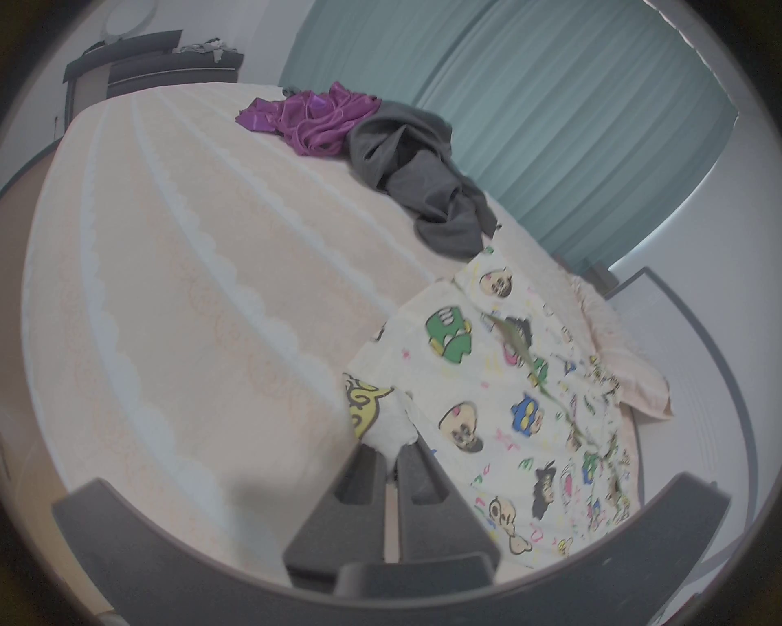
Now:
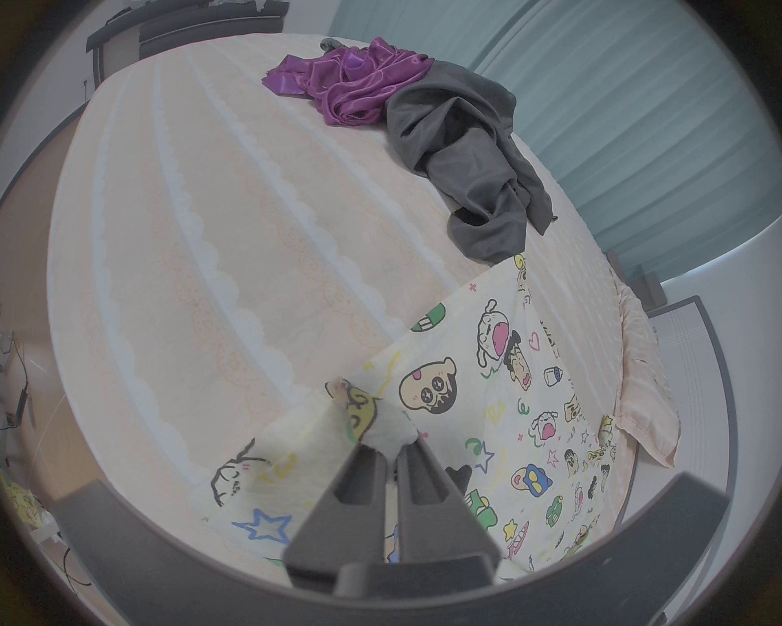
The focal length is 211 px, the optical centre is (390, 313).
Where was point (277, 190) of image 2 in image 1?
[265, 198]
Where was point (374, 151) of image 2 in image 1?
[341, 175]
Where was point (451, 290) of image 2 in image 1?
[426, 276]
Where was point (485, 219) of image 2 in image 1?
[443, 220]
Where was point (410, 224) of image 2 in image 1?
[382, 227]
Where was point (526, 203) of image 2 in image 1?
[474, 210]
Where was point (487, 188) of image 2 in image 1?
[440, 195]
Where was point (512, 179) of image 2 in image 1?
[458, 189]
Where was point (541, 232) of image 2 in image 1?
[490, 237]
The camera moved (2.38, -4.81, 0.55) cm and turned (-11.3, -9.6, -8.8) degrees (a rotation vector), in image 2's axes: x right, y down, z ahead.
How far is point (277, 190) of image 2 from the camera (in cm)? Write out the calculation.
In image 1: (265, 198)
Lens distortion: too large to triangulate
Estimated depth ~ 14.2 cm
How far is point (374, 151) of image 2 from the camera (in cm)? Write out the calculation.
In image 1: (341, 175)
Lens distortion: too large to triangulate
Estimated depth ~ 20.5 cm
